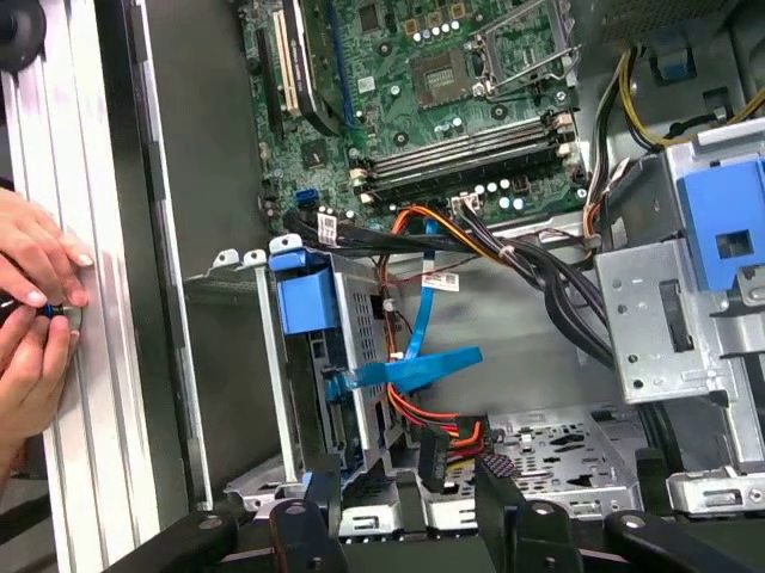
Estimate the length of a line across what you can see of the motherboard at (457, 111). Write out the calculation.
Physical span ≈ 25.4 cm
Edge pixels: (255, 116), (571, 109)
Apparent span = sqrt((571 - 255)^2 + (116 - 109)^2) = 316 px
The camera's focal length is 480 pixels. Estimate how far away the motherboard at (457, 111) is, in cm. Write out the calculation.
Depth = focal length * physical span / apparent span = 480 * 25.4 / 316 = 38.6 cm
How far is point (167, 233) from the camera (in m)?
0.24
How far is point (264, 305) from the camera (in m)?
0.24
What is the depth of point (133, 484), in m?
0.45
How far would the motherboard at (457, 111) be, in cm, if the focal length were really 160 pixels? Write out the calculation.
Depth = focal length * physical span / apparent span = 160 * 25.4 / 316 = 12.9 cm
